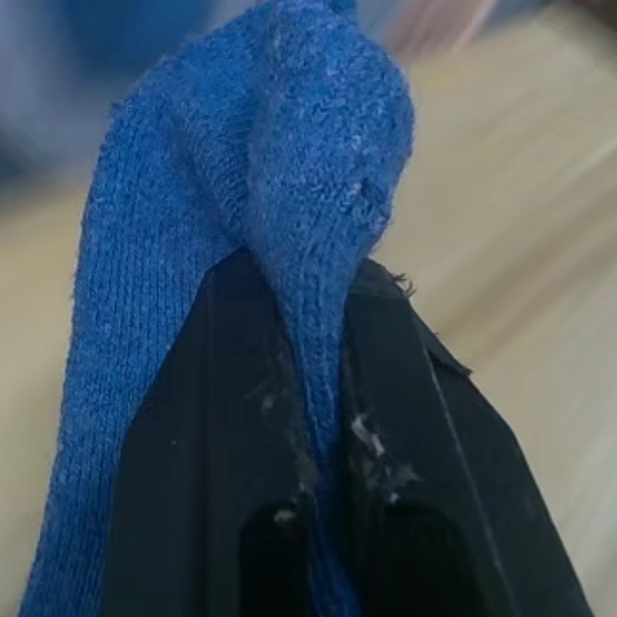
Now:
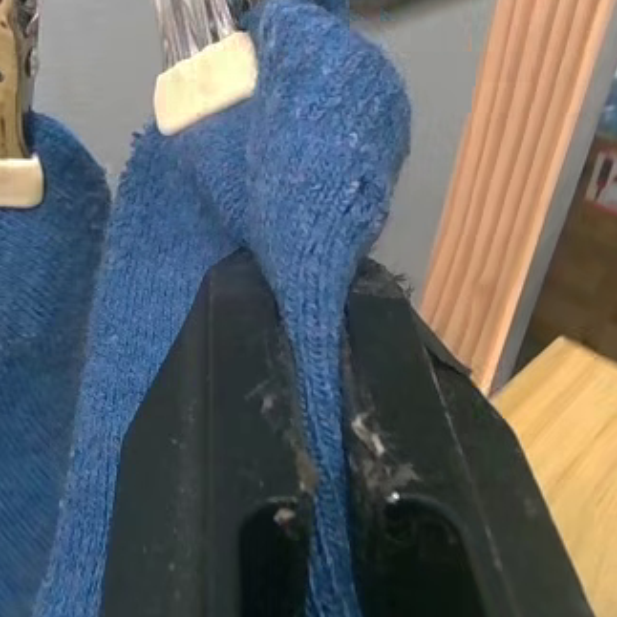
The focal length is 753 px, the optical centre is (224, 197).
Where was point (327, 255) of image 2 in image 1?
moved
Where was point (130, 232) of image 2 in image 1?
moved
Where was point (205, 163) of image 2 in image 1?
moved
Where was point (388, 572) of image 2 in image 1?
on the gripper
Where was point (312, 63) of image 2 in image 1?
moved
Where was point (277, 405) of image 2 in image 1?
on the gripper
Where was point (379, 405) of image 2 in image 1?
on the gripper
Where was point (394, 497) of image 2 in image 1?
on the gripper
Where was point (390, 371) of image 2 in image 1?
on the gripper
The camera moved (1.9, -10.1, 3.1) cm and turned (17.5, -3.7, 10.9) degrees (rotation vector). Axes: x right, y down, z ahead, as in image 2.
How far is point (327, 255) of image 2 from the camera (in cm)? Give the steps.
Same point in image 1: it moved, so can't triangulate
Depth by eye ~ 7.4 cm
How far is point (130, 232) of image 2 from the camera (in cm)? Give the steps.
Same point in image 1: it moved, so can't triangulate
Depth by eye ~ 11.4 cm
